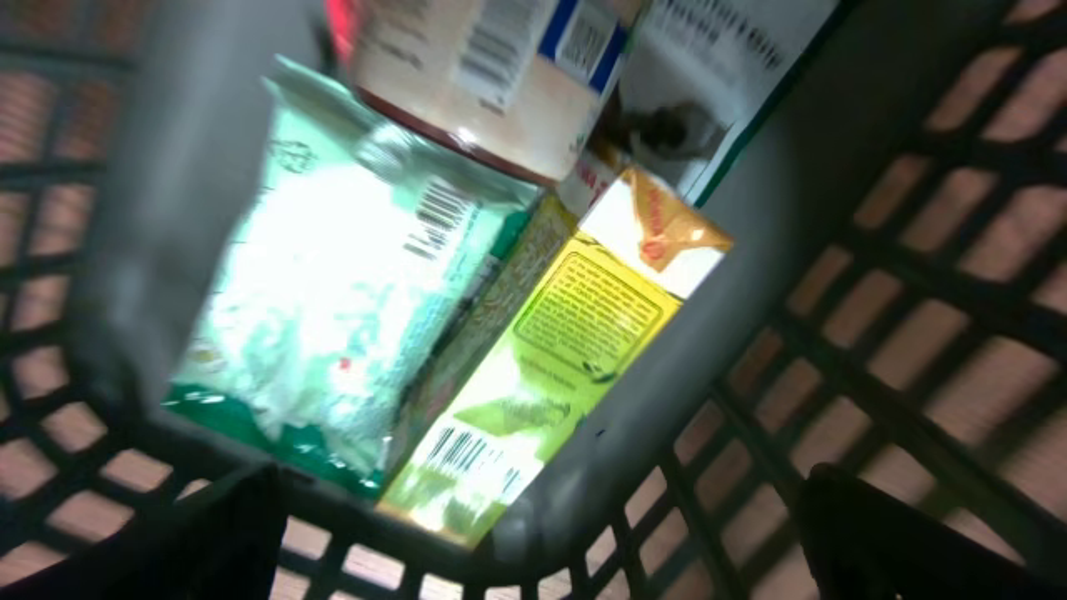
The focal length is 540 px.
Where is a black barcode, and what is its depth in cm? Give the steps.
Location: (445, 205)
Endpoints: (420, 257), (455, 188)
Size in the image = √((455 − 420)² + (257 − 188)²) = 77 px
Real size ≈ 2.5 cm
Distance = focal length × real size ÷ size in the image = 540 × 2.5 ÷ 77 = 17.5 cm
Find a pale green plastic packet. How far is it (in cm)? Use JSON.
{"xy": [364, 235], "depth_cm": 16.9}
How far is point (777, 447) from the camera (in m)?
0.174
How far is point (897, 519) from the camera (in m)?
0.071
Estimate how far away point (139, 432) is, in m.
0.224
